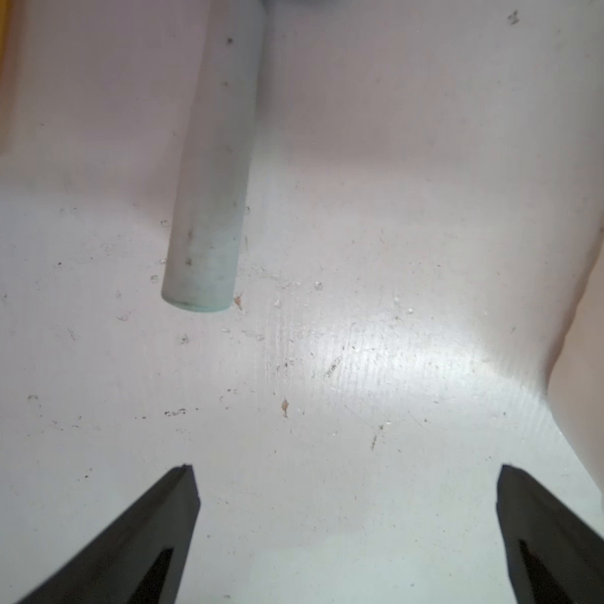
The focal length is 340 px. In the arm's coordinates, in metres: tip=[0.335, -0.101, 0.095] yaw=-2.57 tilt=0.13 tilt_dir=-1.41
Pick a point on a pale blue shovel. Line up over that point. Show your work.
Pale blue shovel: at (209, 182)
Where the gripper would land: (335, 342)
Error right in the image: about -0.043 m
Error up in the image: about 0.075 m
Image right, in the arm's axes = (cos(yaw), sin(yaw)) = (cos(-2.57), sin(-2.57)) = (-0.841, -0.541)
Image up, in the arm's axes = (-sin(yaw), cos(yaw)) = (0.541, -0.841)
Move = error right * image right + error up * image up = -0.043 * (-0.841, -0.541) + 0.075 * (0.541, -0.841) = (0.077, -0.040) m
New position = tip + move = (0.335, -0.101) + (0.077, -0.040) = (0.412, -0.141) m
Distance to move = sqrt(0.077^2 + (-0.040)^2) = 0.087 m
Already lined up (within 0.02 m)? 0.087 >= 0.02, so no
